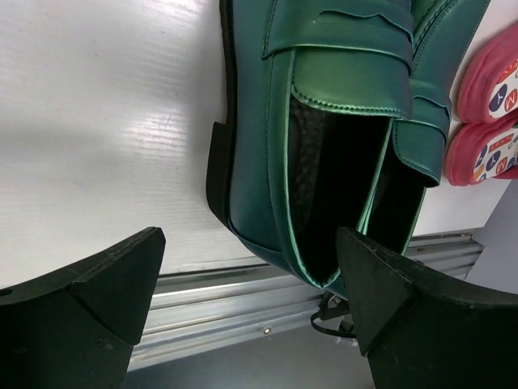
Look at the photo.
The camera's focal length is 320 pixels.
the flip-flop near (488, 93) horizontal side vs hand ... Right
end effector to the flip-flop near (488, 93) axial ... 195 mm
